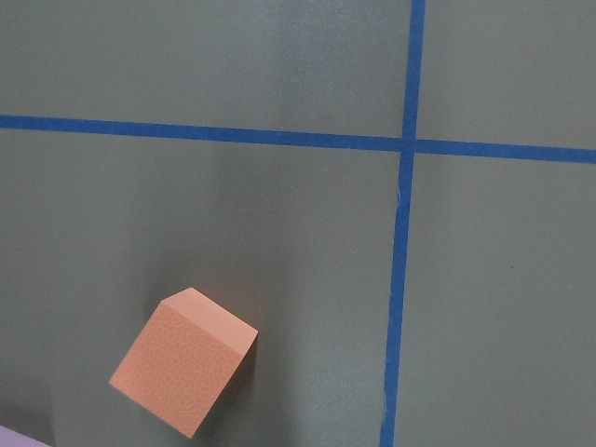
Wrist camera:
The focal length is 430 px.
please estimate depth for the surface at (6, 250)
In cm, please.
Roughly 32.9 cm
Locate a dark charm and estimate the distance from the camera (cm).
Not found
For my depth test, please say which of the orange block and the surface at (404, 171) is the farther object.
The surface at (404, 171)
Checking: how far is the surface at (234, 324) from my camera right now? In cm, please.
Roughly 29.8 cm
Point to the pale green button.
Not in the image
